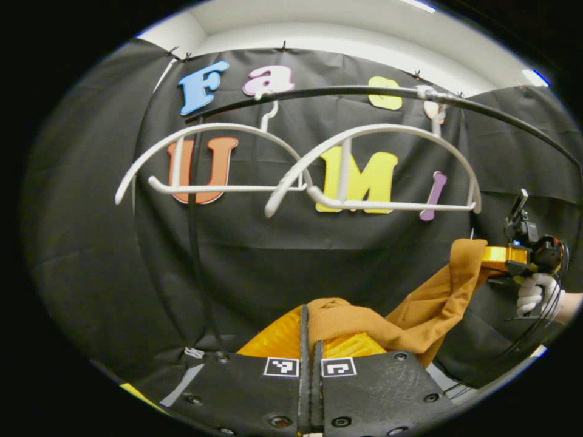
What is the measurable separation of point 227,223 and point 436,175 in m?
0.925

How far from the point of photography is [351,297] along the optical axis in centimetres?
79.5

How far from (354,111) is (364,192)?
1.248 ft

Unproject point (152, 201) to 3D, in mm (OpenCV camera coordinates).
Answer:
(-571, -81, 643)

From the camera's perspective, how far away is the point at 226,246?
70.3 centimetres

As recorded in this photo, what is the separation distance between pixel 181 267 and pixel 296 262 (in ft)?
1.637

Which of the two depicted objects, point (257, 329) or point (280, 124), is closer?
point (280, 124)

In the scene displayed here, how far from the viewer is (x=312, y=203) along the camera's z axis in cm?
69.6

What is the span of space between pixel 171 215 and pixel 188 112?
469mm

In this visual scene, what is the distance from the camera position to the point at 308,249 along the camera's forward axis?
2.387 feet

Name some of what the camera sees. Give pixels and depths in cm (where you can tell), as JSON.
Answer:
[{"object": "black rail", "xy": [350, 90], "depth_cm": 18.8}, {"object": "orange-brown garment", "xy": [435, 303]}]

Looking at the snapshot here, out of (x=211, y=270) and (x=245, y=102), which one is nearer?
(x=245, y=102)

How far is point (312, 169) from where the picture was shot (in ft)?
2.214

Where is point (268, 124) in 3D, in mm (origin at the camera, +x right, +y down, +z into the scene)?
(-93, -384, 635)

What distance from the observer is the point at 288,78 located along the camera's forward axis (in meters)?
0.595

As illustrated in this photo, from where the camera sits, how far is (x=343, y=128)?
0.656 metres

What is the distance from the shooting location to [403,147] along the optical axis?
0.683 m
